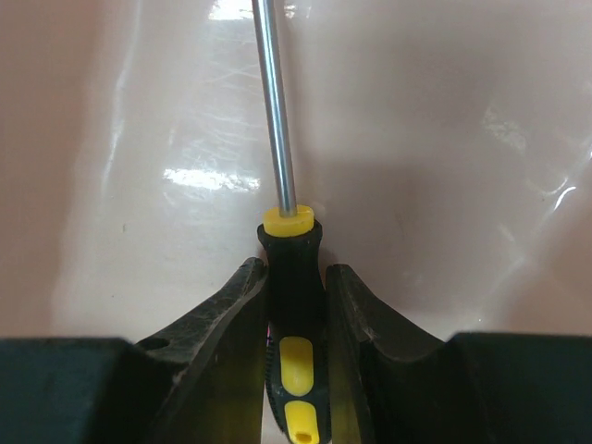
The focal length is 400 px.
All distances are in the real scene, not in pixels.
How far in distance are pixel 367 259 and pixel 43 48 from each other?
0.383ft

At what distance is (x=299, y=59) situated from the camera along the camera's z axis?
12.0cm

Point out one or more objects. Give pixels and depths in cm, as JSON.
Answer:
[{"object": "screwdriver", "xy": [291, 305], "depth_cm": 12.7}, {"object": "thin metal shaft", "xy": [275, 112], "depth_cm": 11.6}]

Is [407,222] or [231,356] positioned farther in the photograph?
[407,222]

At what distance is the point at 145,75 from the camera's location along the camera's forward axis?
123 mm

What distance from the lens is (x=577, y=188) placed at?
0.13 m

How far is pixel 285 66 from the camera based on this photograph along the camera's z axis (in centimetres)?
12.1

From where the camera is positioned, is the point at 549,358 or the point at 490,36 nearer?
the point at 549,358

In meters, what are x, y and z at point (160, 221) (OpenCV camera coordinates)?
(-0.048, 0.000, 0.144)

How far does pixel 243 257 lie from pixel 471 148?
0.286 ft

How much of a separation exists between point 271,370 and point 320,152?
0.07 m

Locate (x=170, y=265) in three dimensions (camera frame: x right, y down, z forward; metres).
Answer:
(-0.047, 0.017, 0.152)

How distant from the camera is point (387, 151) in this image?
130mm

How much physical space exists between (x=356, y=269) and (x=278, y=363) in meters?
0.04

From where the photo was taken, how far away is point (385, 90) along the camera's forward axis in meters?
0.12

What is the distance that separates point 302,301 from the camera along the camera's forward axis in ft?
0.42

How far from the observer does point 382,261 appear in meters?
0.15
